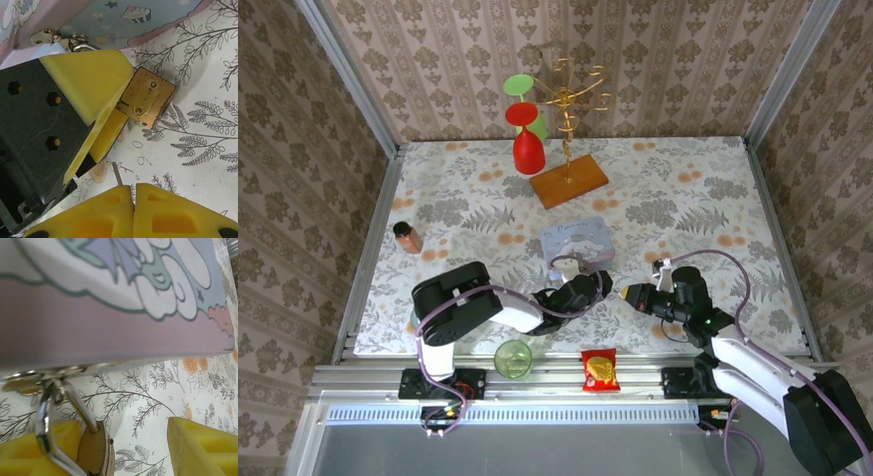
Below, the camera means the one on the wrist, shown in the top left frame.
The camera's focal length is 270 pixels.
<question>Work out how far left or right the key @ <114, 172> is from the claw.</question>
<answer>left by 1.2 centimetres</answer>
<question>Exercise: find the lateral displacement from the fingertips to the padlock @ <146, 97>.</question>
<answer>right by 1.0 centimetres</answer>
